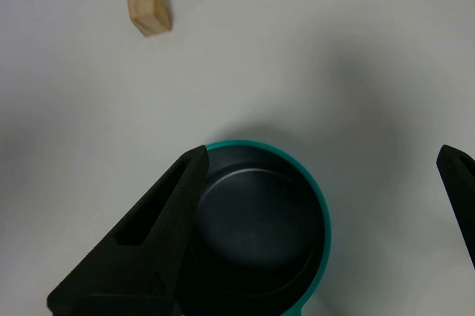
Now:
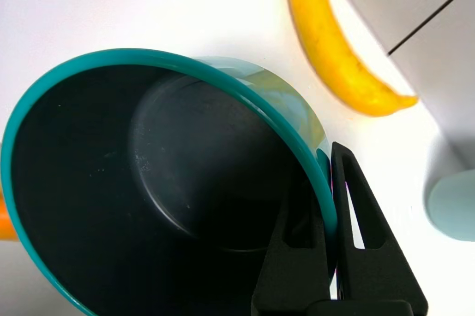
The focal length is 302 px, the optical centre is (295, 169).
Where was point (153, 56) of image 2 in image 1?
moved
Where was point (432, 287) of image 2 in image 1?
out of view
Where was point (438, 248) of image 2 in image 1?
out of view
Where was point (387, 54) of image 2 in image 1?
out of view
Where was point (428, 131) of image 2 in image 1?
out of view
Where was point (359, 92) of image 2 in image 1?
out of view
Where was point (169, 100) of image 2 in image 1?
moved
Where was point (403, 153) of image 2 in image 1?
out of view
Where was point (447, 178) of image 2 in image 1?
out of view
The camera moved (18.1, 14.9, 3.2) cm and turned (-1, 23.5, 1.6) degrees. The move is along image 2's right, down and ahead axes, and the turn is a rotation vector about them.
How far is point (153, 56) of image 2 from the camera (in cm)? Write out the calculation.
Match in image 1: it moved, so can't triangulate
Depth ≈ 6.3 cm
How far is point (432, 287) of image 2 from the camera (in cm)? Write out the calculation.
Match in image 1: out of view, so can't triangulate
Depth ≈ 32.5 cm
